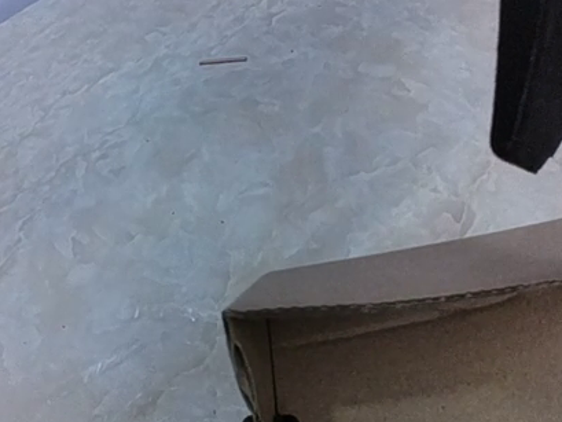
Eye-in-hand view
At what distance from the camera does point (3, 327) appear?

232 mm, roughly.

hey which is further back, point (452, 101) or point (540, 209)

Point (452, 101) is more distant.

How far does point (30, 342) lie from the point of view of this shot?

Roughly 226 mm from the viewpoint.

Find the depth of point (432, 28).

About 342 mm.

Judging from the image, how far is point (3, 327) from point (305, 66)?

My estimate is 256 mm.

